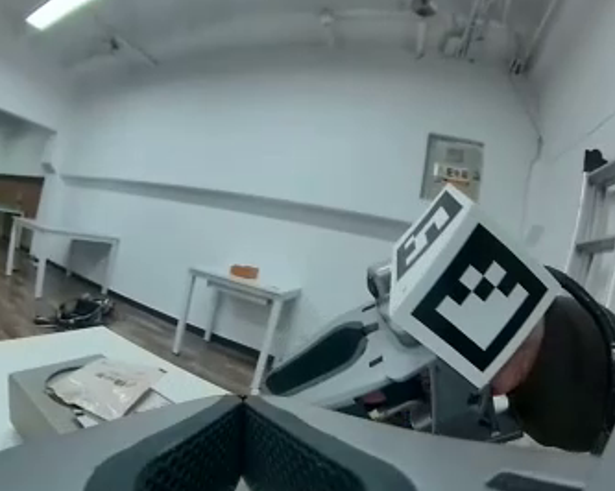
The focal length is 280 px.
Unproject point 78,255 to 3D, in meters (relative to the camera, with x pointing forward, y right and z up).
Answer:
(2.895, -2.982, -0.107)

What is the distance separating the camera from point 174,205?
2.673 meters

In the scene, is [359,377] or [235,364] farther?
[235,364]

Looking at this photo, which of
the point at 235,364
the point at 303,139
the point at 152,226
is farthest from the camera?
the point at 152,226

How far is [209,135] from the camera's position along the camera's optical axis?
258.9 centimetres

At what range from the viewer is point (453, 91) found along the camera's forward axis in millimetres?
2221

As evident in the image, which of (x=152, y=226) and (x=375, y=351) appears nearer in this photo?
(x=375, y=351)

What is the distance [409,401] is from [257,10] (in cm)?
306.5

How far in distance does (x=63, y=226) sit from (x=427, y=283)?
4554 millimetres

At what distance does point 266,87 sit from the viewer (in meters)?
2.523

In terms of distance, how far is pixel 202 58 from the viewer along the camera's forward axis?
8.895ft

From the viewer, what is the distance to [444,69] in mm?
2251

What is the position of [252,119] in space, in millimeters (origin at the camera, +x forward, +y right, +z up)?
(2517, -488, 1214)

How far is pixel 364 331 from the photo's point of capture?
0.201 metres

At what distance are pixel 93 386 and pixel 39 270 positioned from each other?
287.9 centimetres

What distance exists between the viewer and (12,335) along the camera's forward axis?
117.9cm

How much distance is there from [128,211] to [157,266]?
817mm

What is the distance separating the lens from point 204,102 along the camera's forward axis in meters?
2.637

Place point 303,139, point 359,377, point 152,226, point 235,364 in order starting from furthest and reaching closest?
point 152,226, point 303,139, point 235,364, point 359,377

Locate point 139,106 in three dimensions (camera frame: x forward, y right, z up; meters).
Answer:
(2.822, -1.962, 1.764)

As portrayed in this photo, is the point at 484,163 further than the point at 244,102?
No

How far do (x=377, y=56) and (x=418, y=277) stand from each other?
9.529 feet

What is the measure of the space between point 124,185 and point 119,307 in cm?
146.8
